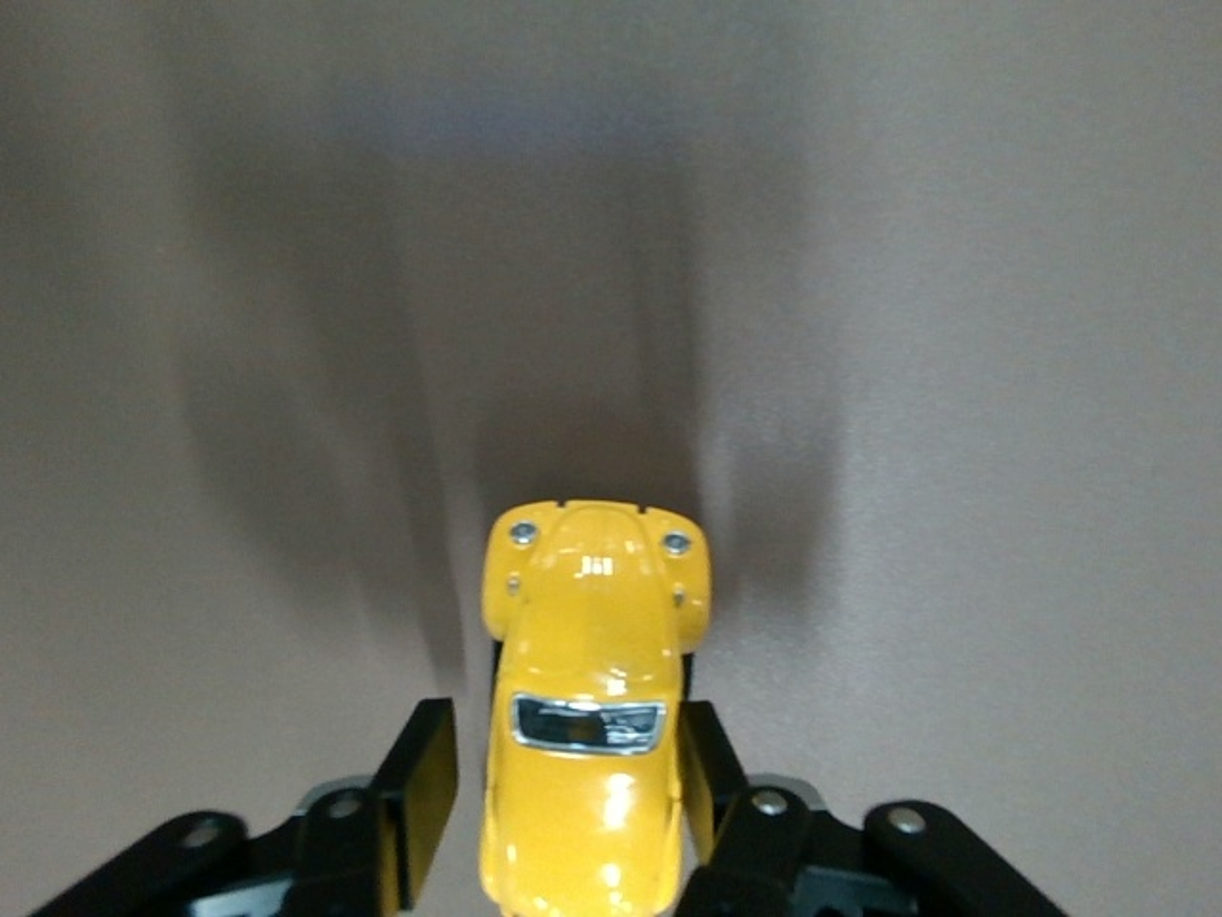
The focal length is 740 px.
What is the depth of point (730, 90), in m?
0.140
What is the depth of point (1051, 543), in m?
0.156
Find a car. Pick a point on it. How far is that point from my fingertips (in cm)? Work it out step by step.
Where the fingertips would meet: pixel (567, 730), depth ≈ 16.4 cm
Car: pixel (594, 709), depth ≈ 13.6 cm
Forward = object depth − fingertip depth = 13.6 − 16.4 = -2.8 cm
Right of the fingertips ≈ 0.7 cm
Down from the fingertips ≈ -1.4 cm
Straight-line distance = √(forward² + right² + down²) = √((-2.8)² + 0.7² + (-1.4)²) = 3.2 cm
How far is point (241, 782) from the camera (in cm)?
18.1
